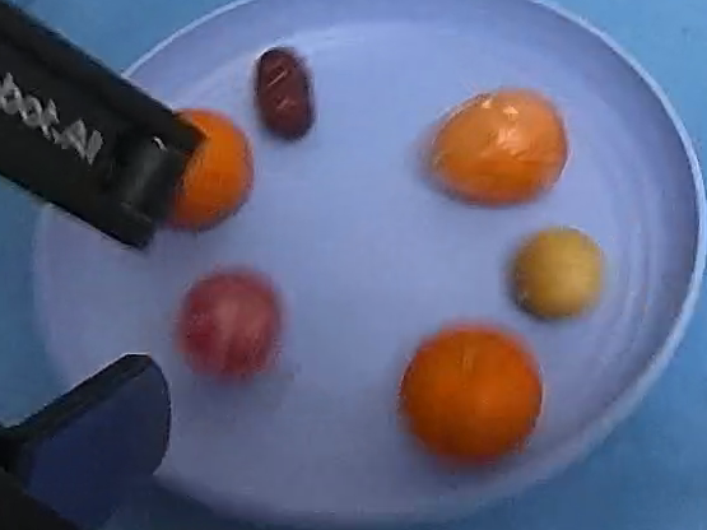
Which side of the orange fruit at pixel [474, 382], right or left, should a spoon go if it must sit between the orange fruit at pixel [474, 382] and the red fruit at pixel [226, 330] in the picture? left
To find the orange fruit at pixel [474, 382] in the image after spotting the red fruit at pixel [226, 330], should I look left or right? right
